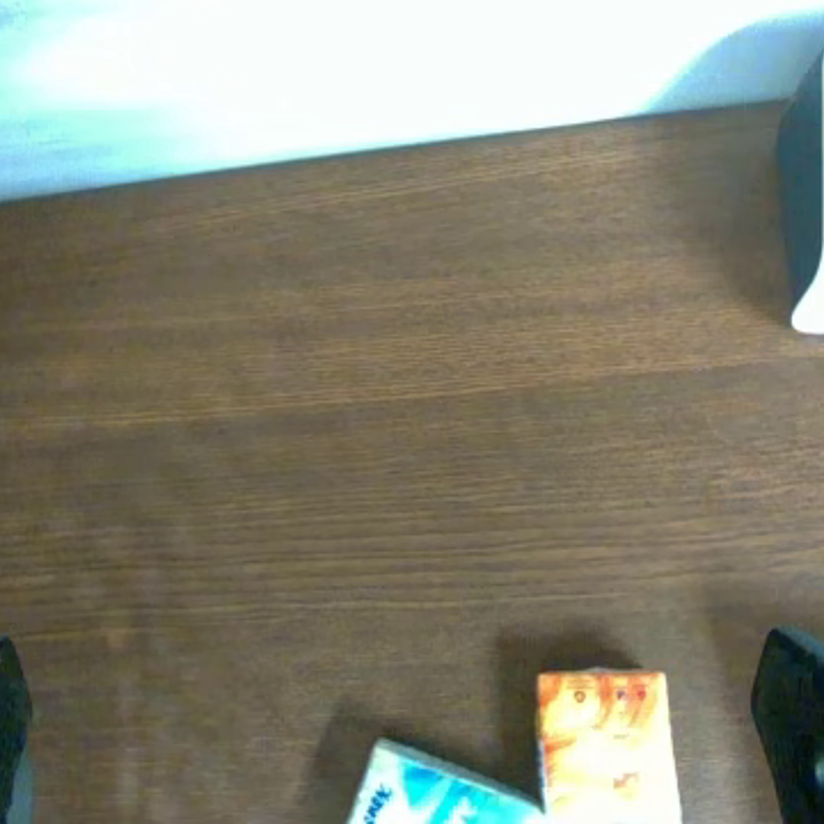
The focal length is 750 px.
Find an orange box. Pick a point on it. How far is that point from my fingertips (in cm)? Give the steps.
Where the fingertips would meet: at (389, 676), depth ≈ 9.5 cm
Orange box: at (609, 777), depth ≈ 29.9 cm
Ahead = object depth − fingertip depth = 29.9 − 9.5 = 20.4 cm
Right of the fingertips ≈ 8.7 cm
Down from the fingertips ≈ 11.4 cm
Straight-line distance = √(ahead² + right² + down²) = √(20.4² + 8.7² + 11.4²) = 24.9 cm
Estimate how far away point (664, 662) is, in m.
0.336
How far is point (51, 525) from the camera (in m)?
0.387
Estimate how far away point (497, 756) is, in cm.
33.3
